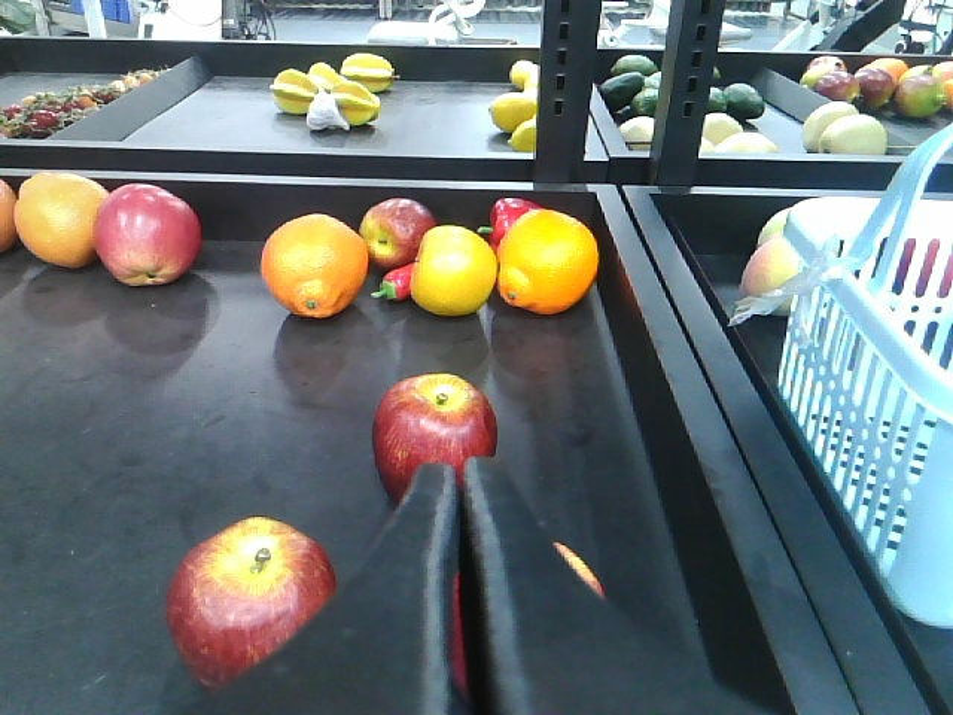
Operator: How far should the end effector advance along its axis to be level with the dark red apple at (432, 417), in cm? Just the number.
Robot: 27.3
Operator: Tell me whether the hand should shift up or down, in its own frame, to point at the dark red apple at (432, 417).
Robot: down
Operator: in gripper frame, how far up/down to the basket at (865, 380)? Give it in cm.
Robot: 10.9 down
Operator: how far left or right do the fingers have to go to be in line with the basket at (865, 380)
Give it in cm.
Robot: 23.5 to the right
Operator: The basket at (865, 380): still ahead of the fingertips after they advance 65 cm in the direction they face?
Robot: No.
